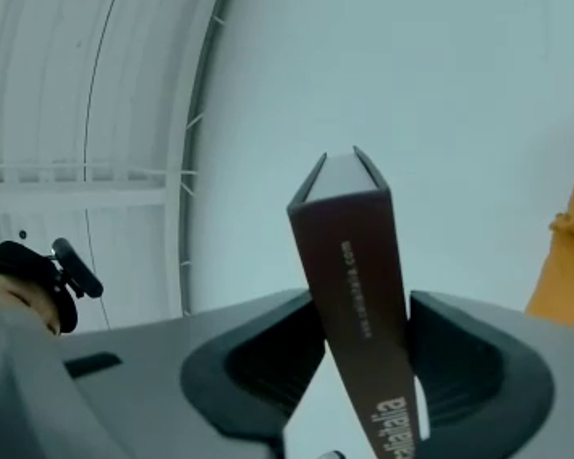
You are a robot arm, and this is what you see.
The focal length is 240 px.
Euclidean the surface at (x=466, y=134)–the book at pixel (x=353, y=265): 57.2 centimetres
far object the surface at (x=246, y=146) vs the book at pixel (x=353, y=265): The surface at (x=246, y=146)
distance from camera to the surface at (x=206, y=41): 128.4 centimetres
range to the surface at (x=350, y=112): 68.1 centimetres
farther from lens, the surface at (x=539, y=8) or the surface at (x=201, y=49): The surface at (x=201, y=49)
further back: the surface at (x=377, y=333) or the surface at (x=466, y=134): The surface at (x=466, y=134)
